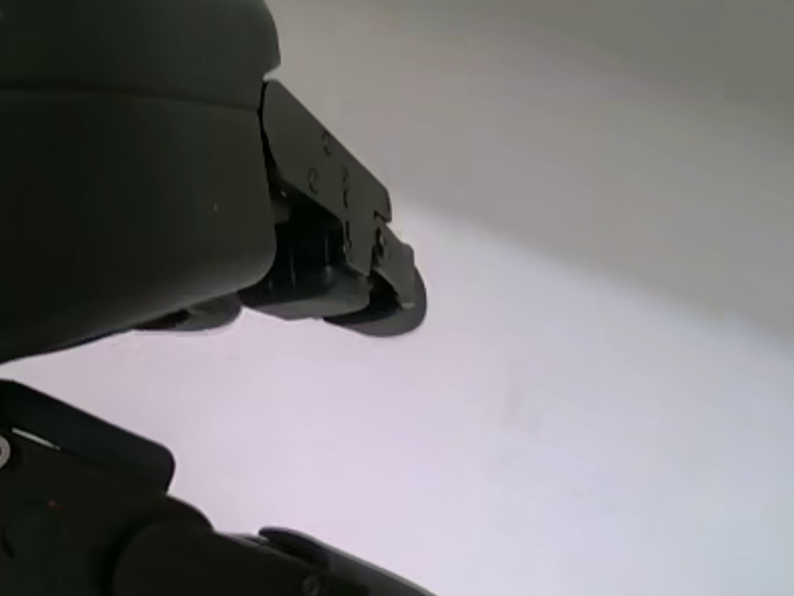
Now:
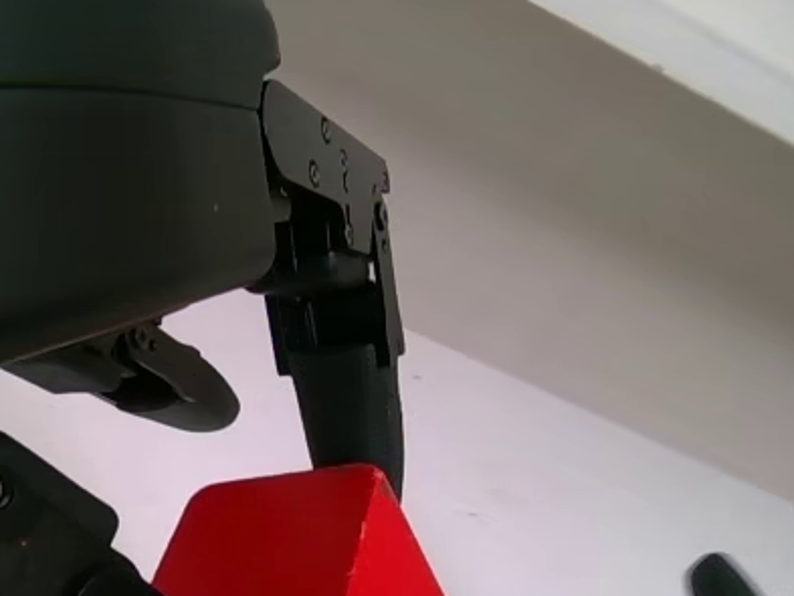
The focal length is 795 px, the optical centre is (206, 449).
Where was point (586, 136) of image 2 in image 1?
out of view
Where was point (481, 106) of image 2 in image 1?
out of view
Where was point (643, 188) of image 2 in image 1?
out of view
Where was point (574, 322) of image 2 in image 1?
out of view
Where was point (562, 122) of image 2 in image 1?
out of view
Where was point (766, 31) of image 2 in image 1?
out of view
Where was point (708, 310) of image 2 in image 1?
out of view
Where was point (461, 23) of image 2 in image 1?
out of view
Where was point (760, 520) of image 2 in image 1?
out of view
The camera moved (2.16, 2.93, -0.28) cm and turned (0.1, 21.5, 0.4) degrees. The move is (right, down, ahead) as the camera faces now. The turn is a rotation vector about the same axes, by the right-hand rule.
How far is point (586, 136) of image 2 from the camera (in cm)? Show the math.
In image 1: out of view, so can't triangulate
Depth ≈ 51.3 cm
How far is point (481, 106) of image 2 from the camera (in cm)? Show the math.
In image 1: out of view, so can't triangulate
Depth ≈ 50.5 cm
